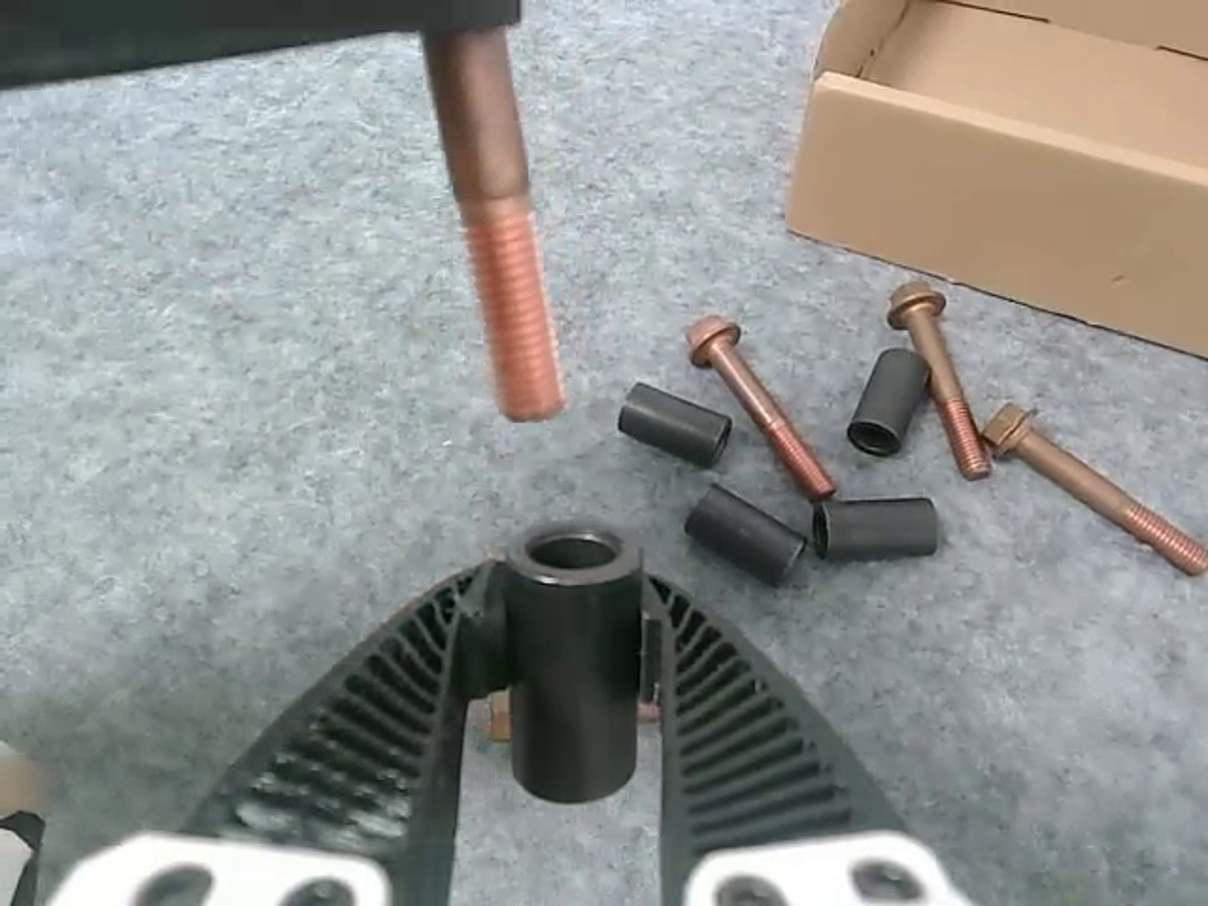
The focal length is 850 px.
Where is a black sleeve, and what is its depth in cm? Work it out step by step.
Position in the image: (570, 682)
Edge pixels: (573, 523), (573, 803)
Span in pixels = 803 - 523 = 280 px
True span ≈ 4.3 cm
Distance from the camera = focal length · true span / span in pixels = 850 · 4.3 / 280 = 13.1 cm
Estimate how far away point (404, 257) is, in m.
0.336
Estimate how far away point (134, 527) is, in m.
0.276
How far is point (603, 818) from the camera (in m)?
0.229
